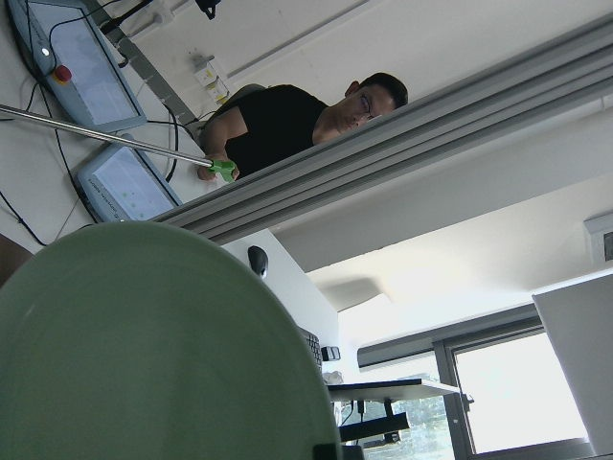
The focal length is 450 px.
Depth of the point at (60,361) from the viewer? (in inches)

7.1

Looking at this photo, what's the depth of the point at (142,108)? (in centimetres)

106.1

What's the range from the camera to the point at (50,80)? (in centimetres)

83.4

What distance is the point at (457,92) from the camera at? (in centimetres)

47.8

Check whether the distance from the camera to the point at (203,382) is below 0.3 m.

Yes.

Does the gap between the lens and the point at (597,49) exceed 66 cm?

No.

